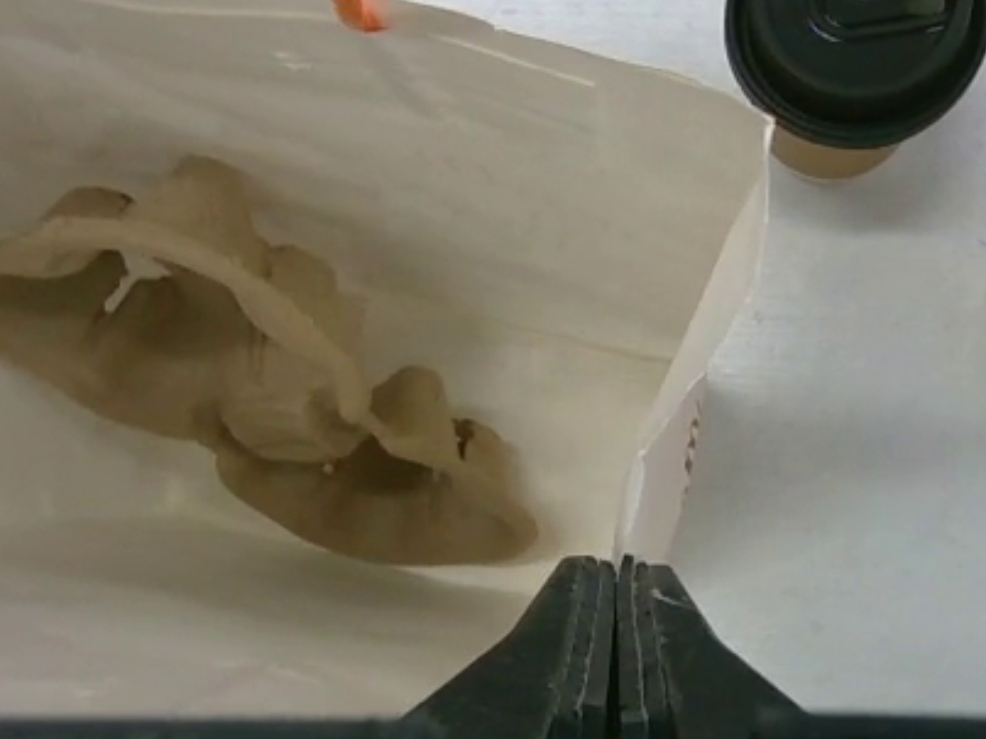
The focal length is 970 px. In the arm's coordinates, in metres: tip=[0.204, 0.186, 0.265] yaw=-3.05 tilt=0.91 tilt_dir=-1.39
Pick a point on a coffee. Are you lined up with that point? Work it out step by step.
Coffee: at (857, 11)
Where the gripper would land if lowered vertically: (681, 479)
Gap right in the picture: about 0.062 m
Gap up in the picture: about 0.155 m
Picture right, in the arm's axes = (cos(yaw), sin(yaw)) = (cos(-3.05), sin(-3.05)) = (-0.996, -0.091)
Picture up, in the arm's axes = (-sin(yaw), cos(yaw)) = (0.091, -0.996)
Move = gap right * picture right + gap up * picture up = 0.062 * (-0.996, -0.091) + 0.155 * (0.091, -0.996) = (-0.048, -0.160) m
Goal = tip + move = (0.204, 0.186) + (-0.048, -0.160) = (0.156, 0.026) m
Length of the move = sqrt((-0.048)^2 + (-0.160)^2) = 0.167 m
Lined up (within 0.02 m)? 0.167 >= 0.02, so no
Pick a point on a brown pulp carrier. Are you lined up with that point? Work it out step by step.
Brown pulp carrier: at (245, 382)
Where the gripper would land if lowered vertically: (681, 479)
Gap right in the picture: about -0.129 m
Gap up in the picture: about 0.033 m
Picture right, in the arm's axes = (cos(yaw), sin(yaw)) = (cos(-3.05), sin(-3.05)) = (-0.996, -0.091)
Picture up, in the arm's axes = (-sin(yaw), cos(yaw)) = (0.091, -0.996)
Move = gap right * picture right + gap up * picture up = -0.129 * (-0.996, -0.091) + 0.033 * (0.091, -0.996) = (0.131, -0.021) m
Goal = tip + move = (0.204, 0.186) + (0.131, -0.021) = (0.335, 0.165) m
Length of the move = sqrt(0.131^2 + (-0.021)^2) = 0.133 m
Lined up (within 0.02 m)? 0.133 >= 0.02, so no
